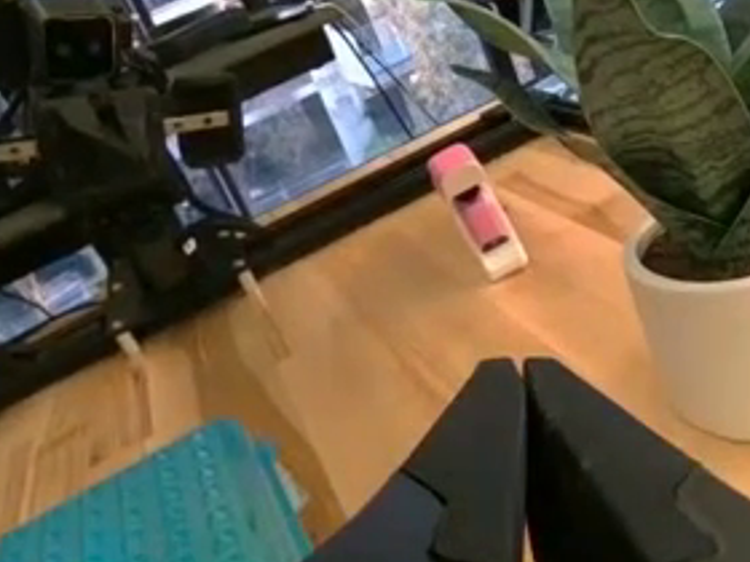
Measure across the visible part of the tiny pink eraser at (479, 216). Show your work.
Physical size ≈ 9.5 cm
Endpoints: (445, 151), (509, 272)
Apparent size = √((509 - 445)² + (272 - 151)²) = 137 px
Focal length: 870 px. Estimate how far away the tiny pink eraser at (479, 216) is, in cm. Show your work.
Depth = focal length · physical size / apparent size = 870 · 9.5 / 137 = 60.3 cm
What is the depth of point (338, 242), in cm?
77.0
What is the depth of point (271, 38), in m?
1.11
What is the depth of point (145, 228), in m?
0.70
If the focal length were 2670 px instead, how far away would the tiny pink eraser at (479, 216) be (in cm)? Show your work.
Depth = focal length · physical size / apparent size = 2670 · 9.5 / 137 = 185.1 cm
